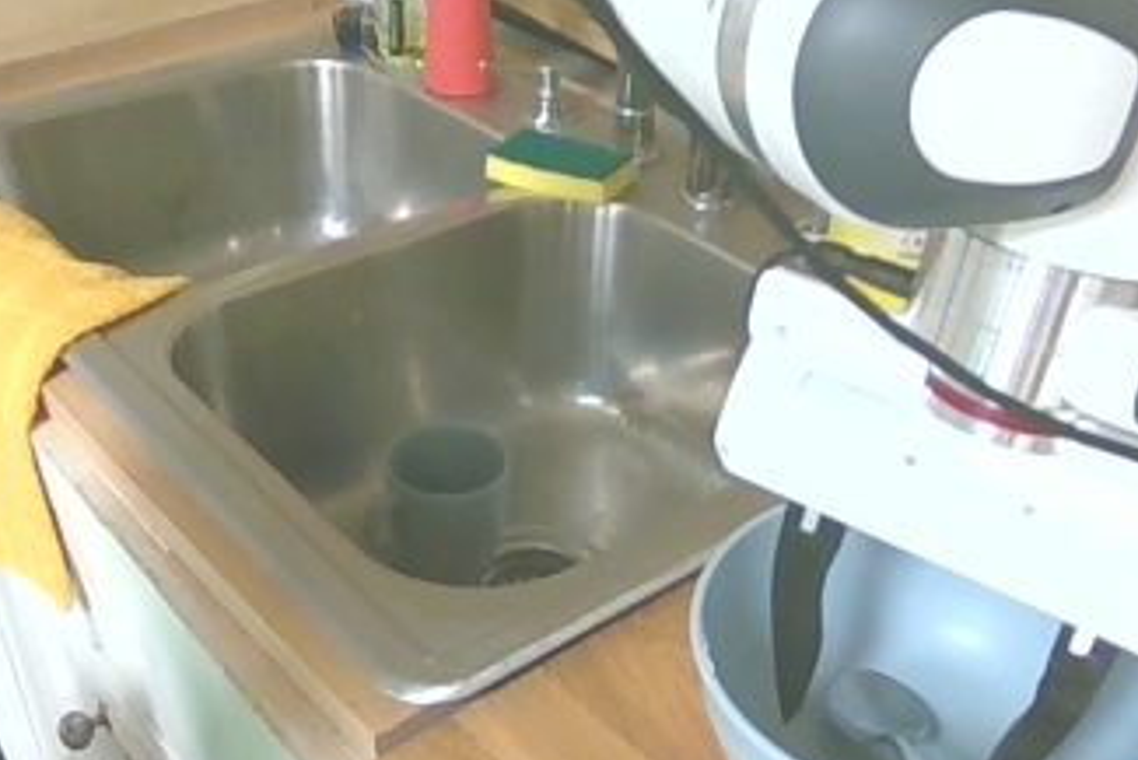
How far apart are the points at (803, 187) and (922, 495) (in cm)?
15.1
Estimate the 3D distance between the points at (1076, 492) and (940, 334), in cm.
7.2
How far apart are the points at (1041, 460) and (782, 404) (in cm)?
9.6
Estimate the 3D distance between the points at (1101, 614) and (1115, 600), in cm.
0.7
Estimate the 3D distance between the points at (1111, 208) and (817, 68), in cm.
11.4
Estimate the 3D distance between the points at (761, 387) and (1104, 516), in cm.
13.0
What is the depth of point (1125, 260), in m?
0.42
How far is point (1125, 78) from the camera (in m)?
0.37
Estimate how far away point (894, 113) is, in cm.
35.7
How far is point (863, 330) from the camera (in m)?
0.49
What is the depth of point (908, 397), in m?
0.49
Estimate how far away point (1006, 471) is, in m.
0.47
